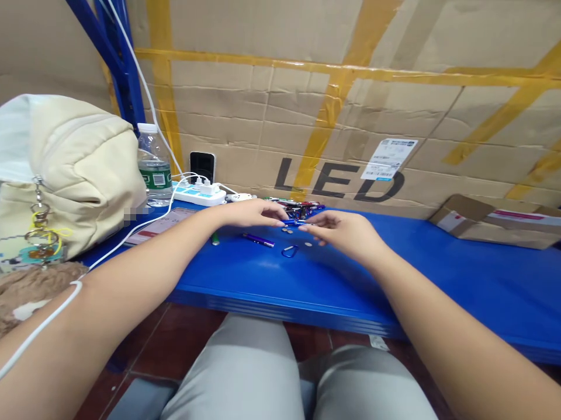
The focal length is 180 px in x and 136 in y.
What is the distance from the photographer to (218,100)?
1.310 feet

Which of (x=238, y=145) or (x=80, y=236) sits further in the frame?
(x=238, y=145)

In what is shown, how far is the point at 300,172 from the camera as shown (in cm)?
52.6

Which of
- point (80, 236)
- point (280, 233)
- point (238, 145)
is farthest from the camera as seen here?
point (238, 145)

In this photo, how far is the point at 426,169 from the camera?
0.530 metres

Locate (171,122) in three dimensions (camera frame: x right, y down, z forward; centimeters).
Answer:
(-27.3, -28.9, 42.0)

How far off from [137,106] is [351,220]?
1.800ft

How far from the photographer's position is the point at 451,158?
0.511 m

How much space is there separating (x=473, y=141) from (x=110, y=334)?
0.751 meters

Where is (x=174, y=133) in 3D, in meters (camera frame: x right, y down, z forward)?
(-0.274, -0.263, 0.436)

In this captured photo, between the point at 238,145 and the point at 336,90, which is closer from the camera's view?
the point at 336,90

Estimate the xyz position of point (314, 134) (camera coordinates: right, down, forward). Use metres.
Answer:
(0.076, -0.237, 0.463)

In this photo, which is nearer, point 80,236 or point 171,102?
point 80,236

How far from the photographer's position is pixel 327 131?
0.461 metres

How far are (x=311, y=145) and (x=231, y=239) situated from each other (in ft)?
1.185

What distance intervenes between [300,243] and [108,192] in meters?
0.314

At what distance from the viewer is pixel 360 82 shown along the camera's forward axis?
0.405 metres

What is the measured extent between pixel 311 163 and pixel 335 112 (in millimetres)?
148

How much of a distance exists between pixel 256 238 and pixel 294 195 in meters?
0.275

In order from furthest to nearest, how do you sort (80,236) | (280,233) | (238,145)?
(238,145)
(280,233)
(80,236)

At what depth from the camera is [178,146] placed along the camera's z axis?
17.92 inches

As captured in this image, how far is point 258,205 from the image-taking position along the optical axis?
1.011 ft

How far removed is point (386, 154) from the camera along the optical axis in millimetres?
499
